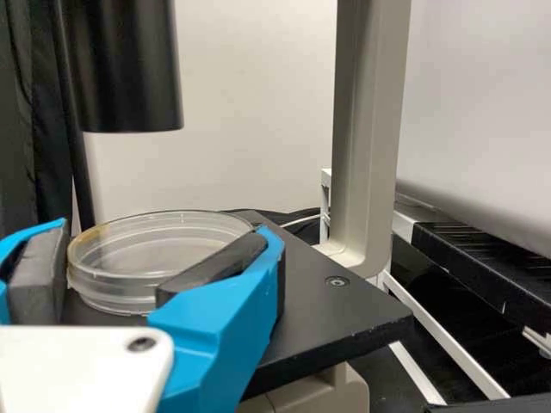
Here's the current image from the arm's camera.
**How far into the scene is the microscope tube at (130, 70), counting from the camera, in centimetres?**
about 15.2 cm

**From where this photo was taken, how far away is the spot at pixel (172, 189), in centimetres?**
about 96.8 cm

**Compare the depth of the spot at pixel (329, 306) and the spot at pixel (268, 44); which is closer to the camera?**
the spot at pixel (329, 306)

